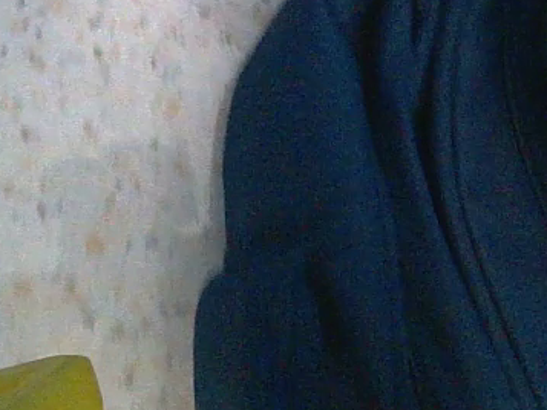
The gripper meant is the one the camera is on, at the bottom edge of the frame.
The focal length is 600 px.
tcp to the backpack at (483, 208) along the approach axis, how far
Answer:
75 millimetres.
Work out how far left or right the backpack at (483, 208) is from the claw.
Answer:
31 millimetres to the right.
